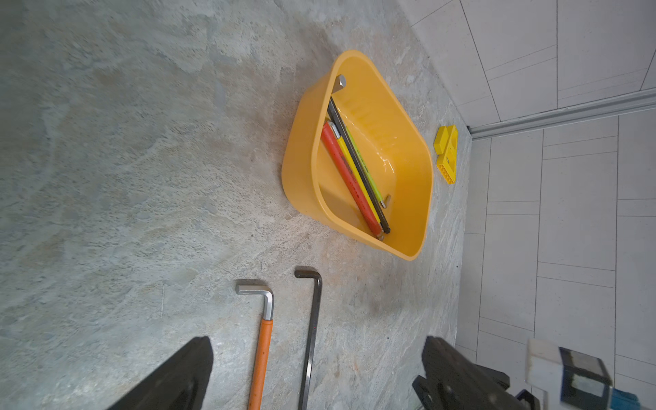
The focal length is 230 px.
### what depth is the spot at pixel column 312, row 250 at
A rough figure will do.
27 cm

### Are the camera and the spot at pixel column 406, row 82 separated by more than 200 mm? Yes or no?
Yes

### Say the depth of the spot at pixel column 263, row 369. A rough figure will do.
22 cm

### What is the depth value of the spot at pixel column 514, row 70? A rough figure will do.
54 cm

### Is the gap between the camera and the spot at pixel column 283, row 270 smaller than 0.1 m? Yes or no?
No

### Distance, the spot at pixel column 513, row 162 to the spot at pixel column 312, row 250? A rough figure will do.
77 cm

